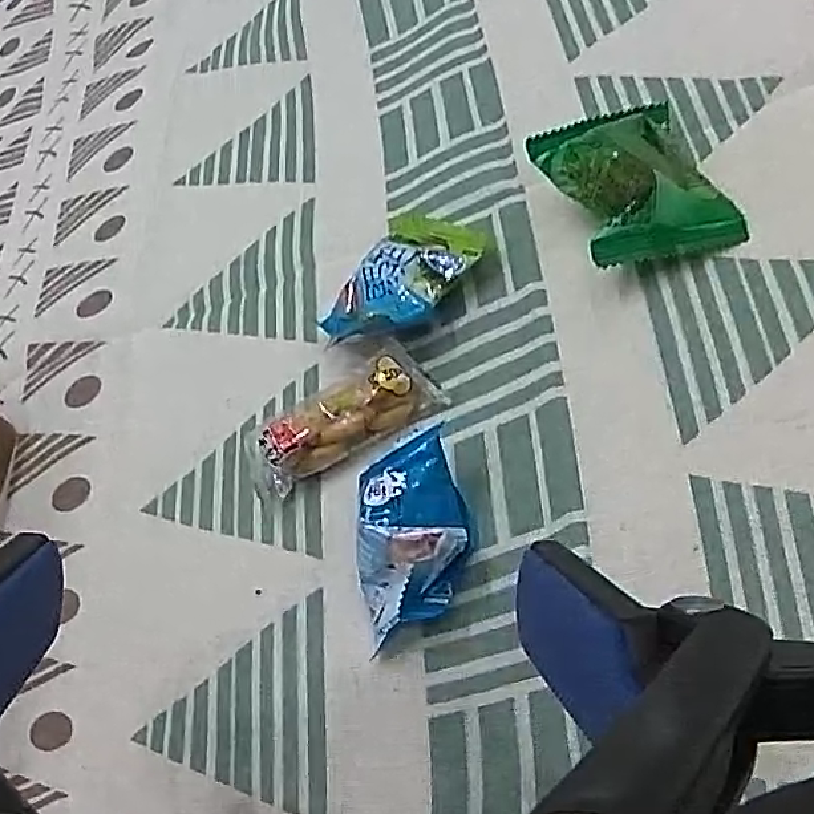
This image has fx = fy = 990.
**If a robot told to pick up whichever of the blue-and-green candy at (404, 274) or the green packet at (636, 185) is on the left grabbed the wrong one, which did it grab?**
The green packet.

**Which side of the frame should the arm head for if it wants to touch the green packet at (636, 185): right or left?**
Right.

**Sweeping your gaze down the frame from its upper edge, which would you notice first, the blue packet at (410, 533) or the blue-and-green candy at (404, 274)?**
The blue-and-green candy.

